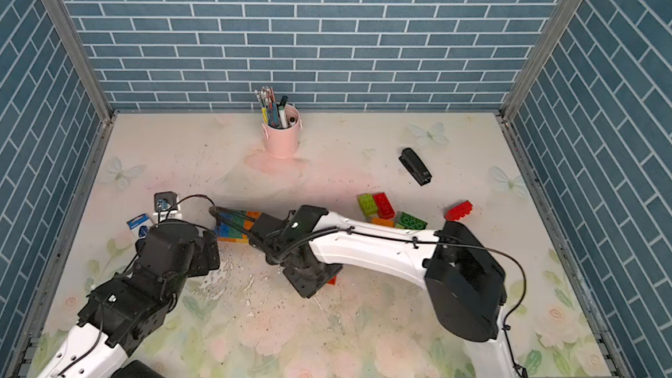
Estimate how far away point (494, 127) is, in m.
1.212
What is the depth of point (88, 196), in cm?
105.5
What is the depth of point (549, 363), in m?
0.814
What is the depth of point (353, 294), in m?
0.901
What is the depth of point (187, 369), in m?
0.803
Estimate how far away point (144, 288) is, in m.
0.564
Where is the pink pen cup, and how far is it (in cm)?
(282, 142), 108.9 cm
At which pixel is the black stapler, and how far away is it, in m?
(422, 176), 1.067 m
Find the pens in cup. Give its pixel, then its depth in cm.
(278, 119), 106.9 cm
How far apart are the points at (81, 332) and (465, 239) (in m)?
0.471
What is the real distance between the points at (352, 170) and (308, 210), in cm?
46.9
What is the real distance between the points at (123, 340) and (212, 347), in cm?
36.6
